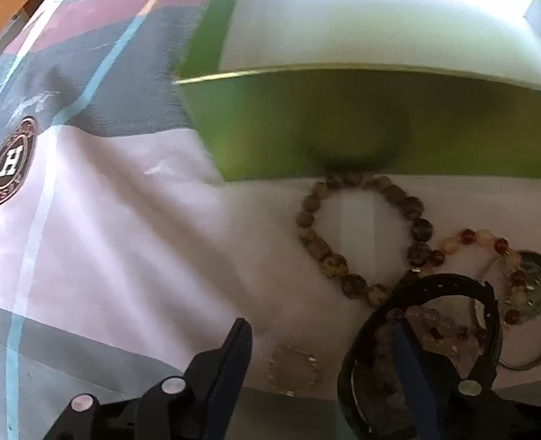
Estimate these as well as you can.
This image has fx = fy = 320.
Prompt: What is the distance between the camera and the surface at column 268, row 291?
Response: The depth is 14.1 cm.

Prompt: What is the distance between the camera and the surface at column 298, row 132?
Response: The depth is 12.6 cm.

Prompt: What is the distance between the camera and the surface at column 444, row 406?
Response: The depth is 6.3 cm.

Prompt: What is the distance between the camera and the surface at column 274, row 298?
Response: The depth is 13.9 cm.

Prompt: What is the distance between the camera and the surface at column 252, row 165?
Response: The depth is 15.1 cm.

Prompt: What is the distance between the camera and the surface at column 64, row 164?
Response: The depth is 18.2 cm.

